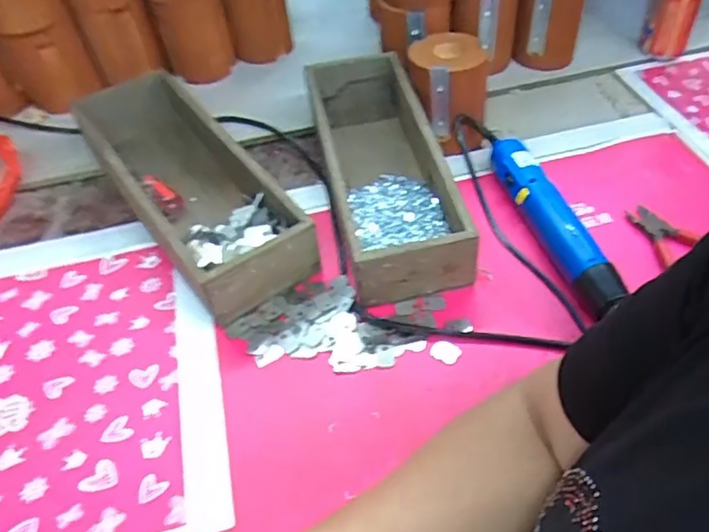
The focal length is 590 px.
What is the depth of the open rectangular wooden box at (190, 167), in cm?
54.0
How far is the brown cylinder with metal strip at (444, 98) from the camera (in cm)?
60.9
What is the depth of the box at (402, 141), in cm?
56.2
